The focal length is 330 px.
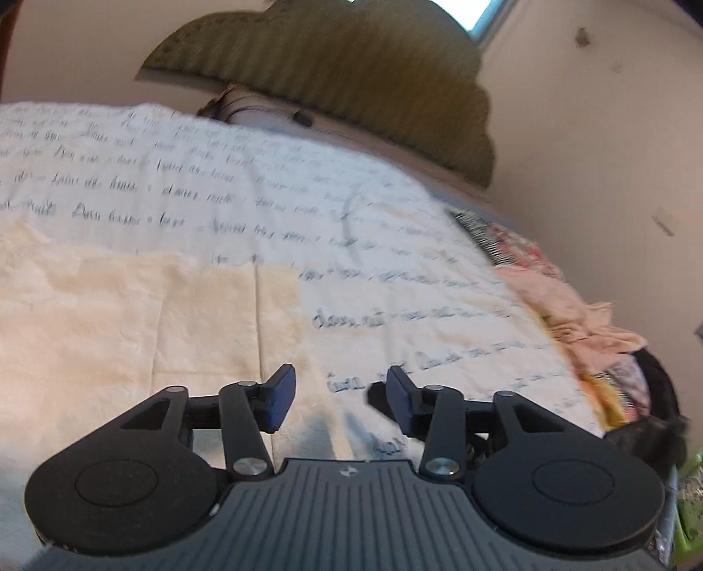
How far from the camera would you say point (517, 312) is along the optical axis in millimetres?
554

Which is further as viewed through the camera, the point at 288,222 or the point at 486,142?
the point at 486,142

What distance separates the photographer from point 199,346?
0.213 meters

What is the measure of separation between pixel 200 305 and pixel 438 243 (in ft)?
1.533

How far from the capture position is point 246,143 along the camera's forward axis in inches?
21.03

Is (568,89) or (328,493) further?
(568,89)

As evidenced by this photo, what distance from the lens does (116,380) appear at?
159mm

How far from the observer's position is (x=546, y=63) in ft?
4.503

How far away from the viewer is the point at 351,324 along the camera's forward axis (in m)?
0.312

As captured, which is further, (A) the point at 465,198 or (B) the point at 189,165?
(A) the point at 465,198

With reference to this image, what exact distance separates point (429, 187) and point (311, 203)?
0.916 metres

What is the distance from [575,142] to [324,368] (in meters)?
2.044

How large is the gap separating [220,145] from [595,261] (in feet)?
5.851

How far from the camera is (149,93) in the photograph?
0.947 m

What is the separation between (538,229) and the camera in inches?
66.79

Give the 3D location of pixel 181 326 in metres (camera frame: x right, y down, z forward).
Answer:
(-0.120, 0.023, 0.216)

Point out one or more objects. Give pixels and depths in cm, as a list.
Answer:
- bed (396, 246): 48.8 cm
- green padded headboard (352, 75): 120.3 cm
- cream pants (132, 316): 19.5 cm

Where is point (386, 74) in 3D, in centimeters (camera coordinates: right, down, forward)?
(18.4, -101.1, 124.4)
